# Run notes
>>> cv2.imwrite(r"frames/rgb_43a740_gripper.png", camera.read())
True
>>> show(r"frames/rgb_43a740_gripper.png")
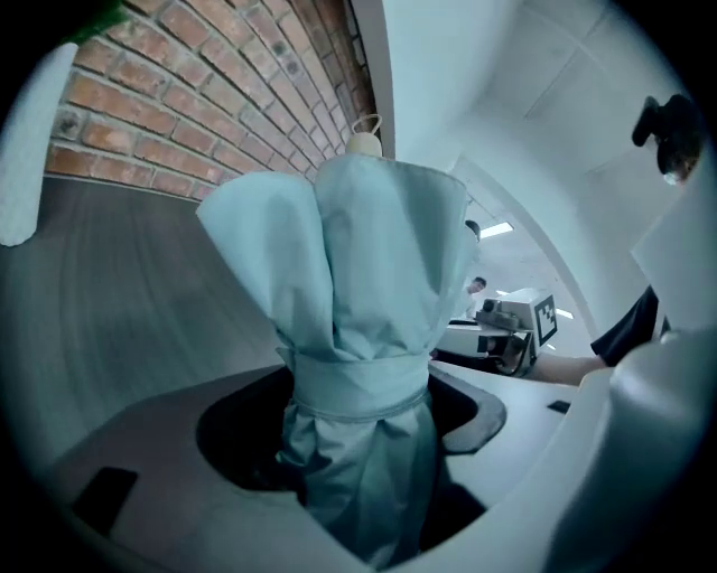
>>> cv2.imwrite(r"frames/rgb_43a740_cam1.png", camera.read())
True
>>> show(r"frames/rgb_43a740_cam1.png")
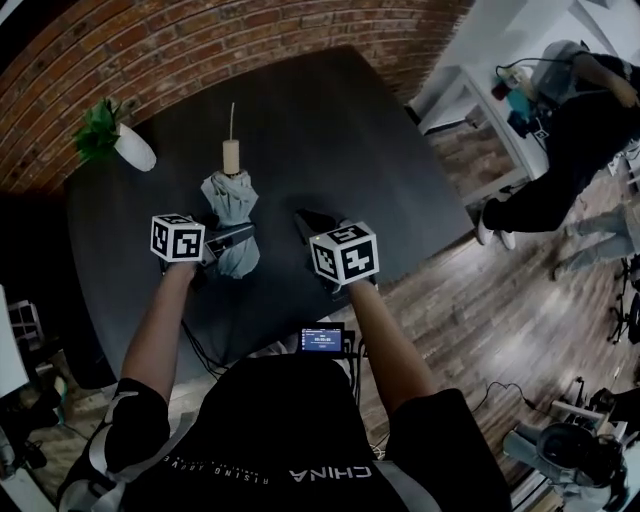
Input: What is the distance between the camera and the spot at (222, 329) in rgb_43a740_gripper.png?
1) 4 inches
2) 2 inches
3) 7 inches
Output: 3
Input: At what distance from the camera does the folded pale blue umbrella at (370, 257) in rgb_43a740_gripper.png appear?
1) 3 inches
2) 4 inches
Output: 1
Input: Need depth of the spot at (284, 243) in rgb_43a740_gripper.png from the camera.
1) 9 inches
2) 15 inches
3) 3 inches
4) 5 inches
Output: 3
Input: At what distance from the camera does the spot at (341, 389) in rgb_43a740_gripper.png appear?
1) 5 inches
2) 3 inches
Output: 2
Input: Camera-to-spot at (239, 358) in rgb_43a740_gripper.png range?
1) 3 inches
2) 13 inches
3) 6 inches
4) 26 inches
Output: 3
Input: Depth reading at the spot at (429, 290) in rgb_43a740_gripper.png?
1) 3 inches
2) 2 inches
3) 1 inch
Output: 1
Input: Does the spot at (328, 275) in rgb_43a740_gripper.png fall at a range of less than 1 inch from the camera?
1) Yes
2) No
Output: 2
